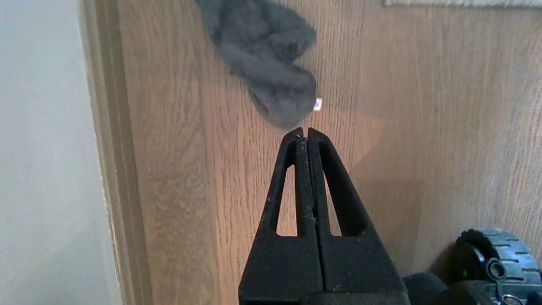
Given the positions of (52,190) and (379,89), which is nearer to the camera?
(52,190)

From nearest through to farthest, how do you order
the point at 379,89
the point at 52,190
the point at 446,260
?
the point at 52,190
the point at 379,89
the point at 446,260

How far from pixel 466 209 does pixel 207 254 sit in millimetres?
471

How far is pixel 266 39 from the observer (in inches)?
18.14

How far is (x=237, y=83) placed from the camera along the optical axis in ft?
1.639

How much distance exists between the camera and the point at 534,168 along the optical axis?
1.703ft

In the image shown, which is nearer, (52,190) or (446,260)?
(52,190)

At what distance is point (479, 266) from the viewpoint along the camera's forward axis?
1.502 feet

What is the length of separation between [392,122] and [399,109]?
2.3 centimetres

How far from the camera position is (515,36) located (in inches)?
18.36

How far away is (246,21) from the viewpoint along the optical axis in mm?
455

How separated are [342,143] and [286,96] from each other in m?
0.123

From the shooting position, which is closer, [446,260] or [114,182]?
[114,182]

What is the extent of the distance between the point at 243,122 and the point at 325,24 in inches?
7.70

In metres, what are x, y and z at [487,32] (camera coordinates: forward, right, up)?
(0.467, 0.326, 0.181)

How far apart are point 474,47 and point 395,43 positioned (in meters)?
0.121

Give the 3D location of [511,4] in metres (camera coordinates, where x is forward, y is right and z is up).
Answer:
(0.447, 0.347, 0.214)

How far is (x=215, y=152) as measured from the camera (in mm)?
530

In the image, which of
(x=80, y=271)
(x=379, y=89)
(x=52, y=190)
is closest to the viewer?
(x=52, y=190)

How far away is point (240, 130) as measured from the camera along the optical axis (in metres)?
0.519

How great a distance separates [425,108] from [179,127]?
39.8 centimetres

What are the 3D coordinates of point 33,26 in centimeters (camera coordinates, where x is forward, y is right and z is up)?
(33.7, -25.0, 13.2)

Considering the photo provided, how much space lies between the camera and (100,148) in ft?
1.494
